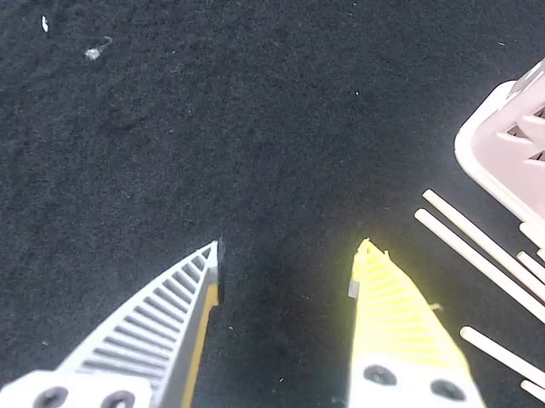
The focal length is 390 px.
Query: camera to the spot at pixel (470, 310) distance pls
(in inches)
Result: Somewhere near 6.9 inches.
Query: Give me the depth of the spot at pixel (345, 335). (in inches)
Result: The camera is 6.5 inches from the spot at pixel (345, 335).
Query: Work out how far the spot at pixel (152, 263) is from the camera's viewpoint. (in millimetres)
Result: Roughly 161 millimetres from the viewpoint.
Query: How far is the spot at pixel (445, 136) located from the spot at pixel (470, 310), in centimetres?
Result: I'd say 8.9 centimetres.
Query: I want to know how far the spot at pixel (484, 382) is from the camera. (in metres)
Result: It's 0.167 metres away.
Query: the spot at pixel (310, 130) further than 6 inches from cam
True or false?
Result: true
